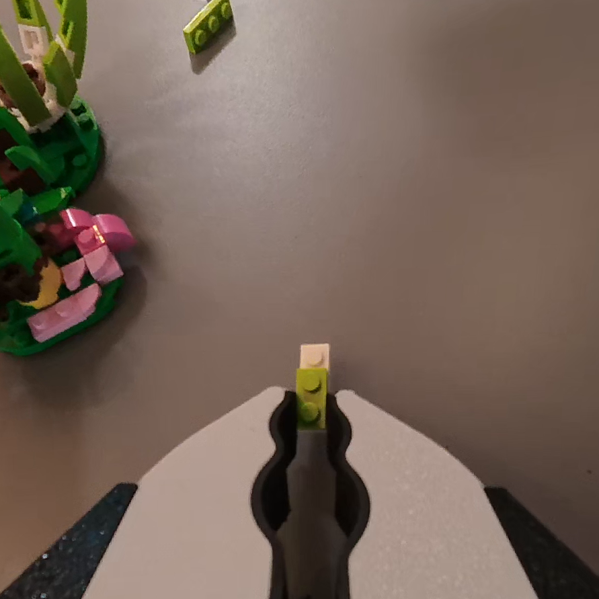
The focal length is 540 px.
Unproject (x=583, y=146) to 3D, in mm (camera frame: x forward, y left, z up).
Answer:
(194, -92, 45)

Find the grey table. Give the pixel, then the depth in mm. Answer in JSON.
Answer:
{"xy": [464, 141], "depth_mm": 200}

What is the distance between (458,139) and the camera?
20.1cm

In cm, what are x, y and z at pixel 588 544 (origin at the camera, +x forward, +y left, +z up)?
(12.4, -7.3, -6.2)

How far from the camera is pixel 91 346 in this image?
6.79 inches

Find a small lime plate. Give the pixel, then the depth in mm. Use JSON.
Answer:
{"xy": [311, 398], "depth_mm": 141}

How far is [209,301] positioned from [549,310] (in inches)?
4.05

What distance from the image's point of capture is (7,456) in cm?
15.4

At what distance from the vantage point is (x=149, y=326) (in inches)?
6.85

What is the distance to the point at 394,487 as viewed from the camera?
9.0 cm

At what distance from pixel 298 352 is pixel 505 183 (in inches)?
3.47

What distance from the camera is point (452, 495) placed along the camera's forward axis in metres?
0.087

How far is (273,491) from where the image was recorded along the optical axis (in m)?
0.096

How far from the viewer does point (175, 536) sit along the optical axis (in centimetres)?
7.8
